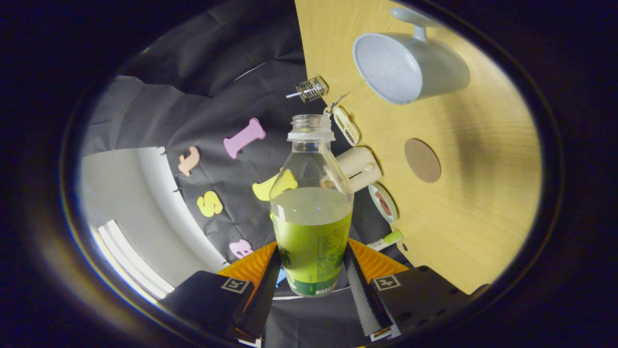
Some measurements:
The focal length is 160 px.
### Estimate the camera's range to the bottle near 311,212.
8.4 centimeters

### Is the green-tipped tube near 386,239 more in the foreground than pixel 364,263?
no

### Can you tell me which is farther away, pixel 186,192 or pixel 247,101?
pixel 186,192

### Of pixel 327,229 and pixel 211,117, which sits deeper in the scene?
pixel 211,117

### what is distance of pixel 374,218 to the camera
78.2 centimeters

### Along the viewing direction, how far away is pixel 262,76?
71.6 centimeters

